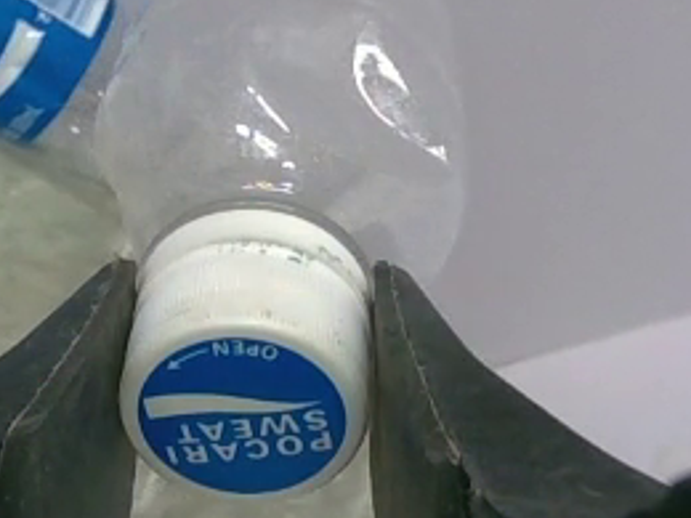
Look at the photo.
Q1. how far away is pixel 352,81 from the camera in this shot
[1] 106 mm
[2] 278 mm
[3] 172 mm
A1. [3]

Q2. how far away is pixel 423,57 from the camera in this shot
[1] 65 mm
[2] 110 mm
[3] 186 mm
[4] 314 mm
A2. [3]

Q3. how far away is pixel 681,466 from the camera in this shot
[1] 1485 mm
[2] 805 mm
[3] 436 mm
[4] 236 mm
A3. [3]

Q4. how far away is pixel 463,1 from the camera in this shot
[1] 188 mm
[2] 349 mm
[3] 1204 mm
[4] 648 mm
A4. [2]

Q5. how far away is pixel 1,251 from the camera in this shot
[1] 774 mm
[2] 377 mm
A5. [2]

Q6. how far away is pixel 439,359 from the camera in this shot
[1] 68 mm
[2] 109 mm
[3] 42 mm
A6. [2]

